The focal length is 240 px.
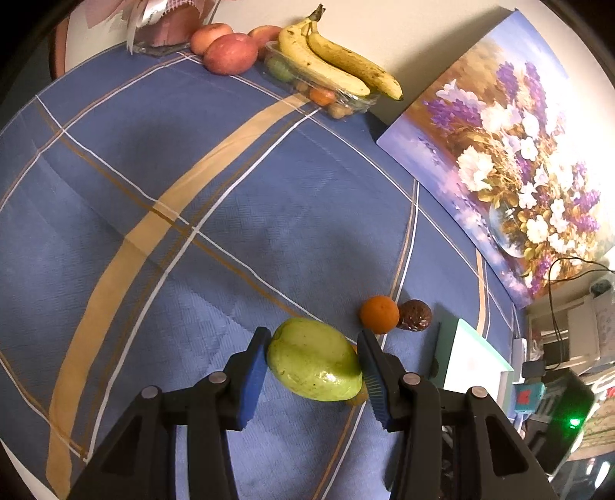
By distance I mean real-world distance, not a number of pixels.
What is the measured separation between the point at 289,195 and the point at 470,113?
30.2 cm

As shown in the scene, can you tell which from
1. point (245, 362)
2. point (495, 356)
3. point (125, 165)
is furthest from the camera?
point (495, 356)

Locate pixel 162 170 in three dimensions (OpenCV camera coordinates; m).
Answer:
(-0.130, -0.088, 0.163)

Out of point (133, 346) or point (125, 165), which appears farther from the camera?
point (125, 165)

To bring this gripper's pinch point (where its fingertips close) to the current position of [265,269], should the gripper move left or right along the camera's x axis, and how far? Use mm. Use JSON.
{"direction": "left", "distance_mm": 36}

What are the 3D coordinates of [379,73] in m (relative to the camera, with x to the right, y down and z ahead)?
(0.097, -0.280, 0.239)

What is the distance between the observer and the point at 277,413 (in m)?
0.15

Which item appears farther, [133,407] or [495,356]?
[495,356]

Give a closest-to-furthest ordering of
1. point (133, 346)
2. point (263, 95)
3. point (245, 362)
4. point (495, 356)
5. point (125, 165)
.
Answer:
point (245, 362)
point (133, 346)
point (125, 165)
point (263, 95)
point (495, 356)

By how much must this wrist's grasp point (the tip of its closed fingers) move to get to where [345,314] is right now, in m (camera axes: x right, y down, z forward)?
(0.031, 0.005, 0.075)

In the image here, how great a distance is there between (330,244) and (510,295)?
54.0 centimetres

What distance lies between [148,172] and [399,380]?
0.750 feet

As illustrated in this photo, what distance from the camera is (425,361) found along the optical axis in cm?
23.7

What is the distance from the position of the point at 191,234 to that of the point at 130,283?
0.06m

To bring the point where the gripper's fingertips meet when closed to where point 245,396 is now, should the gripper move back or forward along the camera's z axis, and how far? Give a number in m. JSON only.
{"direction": "back", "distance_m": 0.062}

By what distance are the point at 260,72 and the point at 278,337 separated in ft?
1.25

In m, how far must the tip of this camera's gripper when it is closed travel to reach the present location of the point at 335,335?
0.03

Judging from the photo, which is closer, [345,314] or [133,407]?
[133,407]

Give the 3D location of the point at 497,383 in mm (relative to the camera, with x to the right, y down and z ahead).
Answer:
(370, 224, 317)

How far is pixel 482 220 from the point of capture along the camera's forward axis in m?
0.34

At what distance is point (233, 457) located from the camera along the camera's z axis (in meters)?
0.13

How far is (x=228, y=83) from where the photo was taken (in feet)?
0.75

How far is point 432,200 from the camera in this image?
1.150 feet

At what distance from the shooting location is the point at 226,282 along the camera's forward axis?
16.7 centimetres

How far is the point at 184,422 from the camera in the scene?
0.06m

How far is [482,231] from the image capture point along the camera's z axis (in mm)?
361

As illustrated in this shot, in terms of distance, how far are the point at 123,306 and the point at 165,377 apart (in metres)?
0.06
